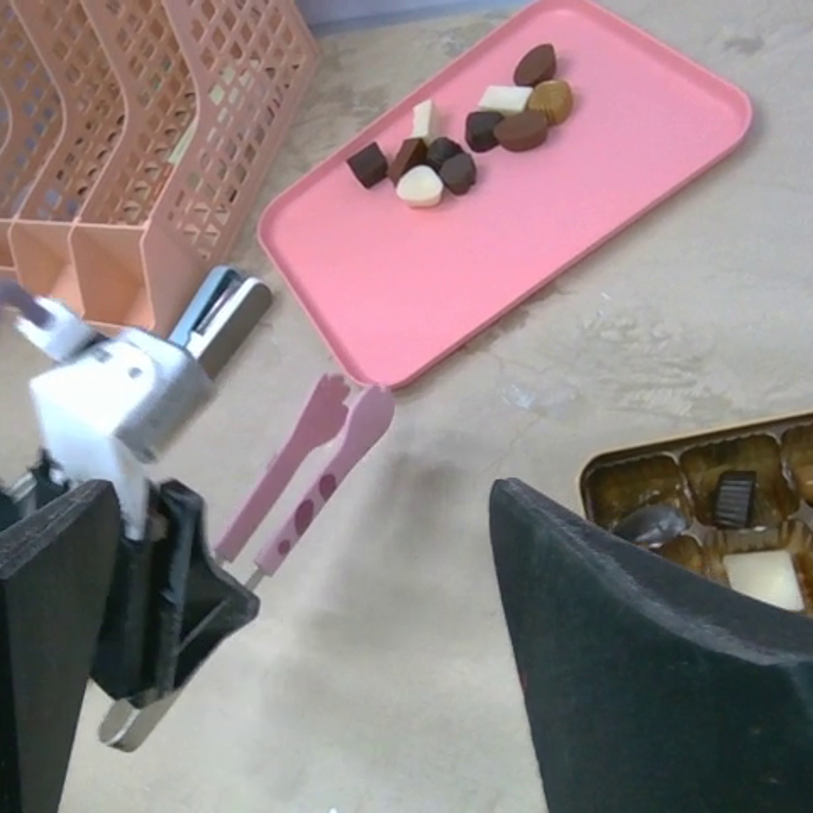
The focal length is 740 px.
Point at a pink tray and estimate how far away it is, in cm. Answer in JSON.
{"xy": [403, 275], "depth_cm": 52.3}
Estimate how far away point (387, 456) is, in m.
0.473
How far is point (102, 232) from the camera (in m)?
0.570
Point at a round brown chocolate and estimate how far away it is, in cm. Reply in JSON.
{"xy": [522, 131], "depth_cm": 51.1}
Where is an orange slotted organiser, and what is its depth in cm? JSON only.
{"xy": [129, 97], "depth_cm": 71.4}
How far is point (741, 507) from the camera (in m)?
0.341
